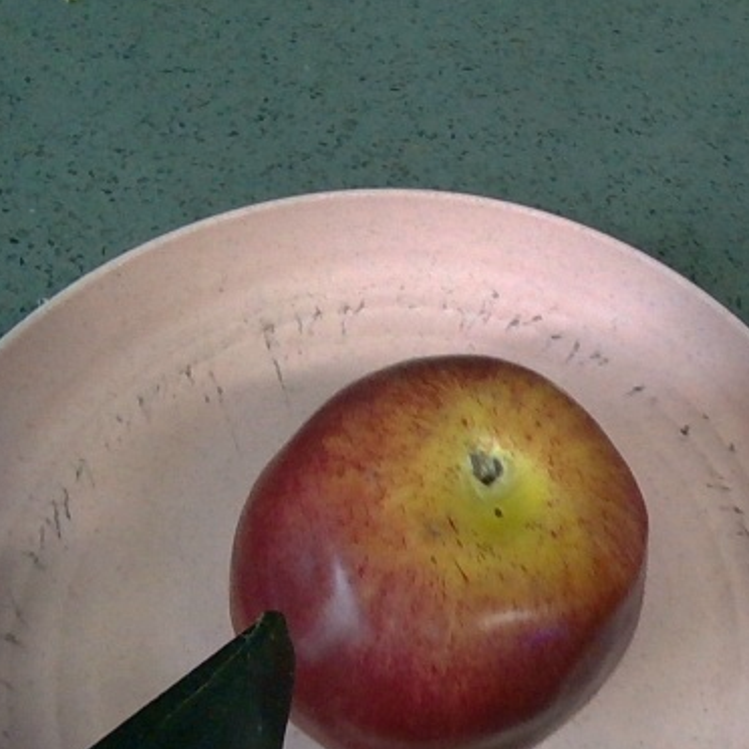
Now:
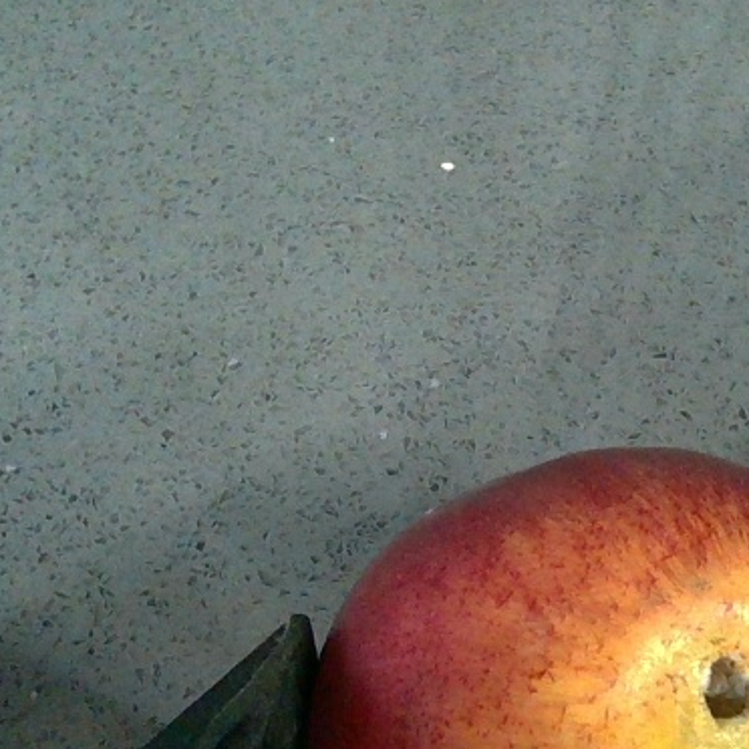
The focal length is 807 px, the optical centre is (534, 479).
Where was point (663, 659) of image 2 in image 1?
moved
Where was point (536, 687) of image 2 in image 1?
moved
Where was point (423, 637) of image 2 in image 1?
moved
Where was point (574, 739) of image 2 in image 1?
moved
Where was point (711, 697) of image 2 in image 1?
moved
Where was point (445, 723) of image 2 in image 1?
moved
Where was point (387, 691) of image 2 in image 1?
on the gripper
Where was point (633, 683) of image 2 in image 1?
moved
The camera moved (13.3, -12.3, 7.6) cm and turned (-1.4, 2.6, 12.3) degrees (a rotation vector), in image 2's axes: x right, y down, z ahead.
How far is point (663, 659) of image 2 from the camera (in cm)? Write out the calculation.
Same point in image 1: it moved, so can't triangulate
Depth ≈ 7.6 cm
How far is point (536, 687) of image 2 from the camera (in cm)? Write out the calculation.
Same point in image 1: it moved, so can't triangulate
Depth ≈ 7.5 cm
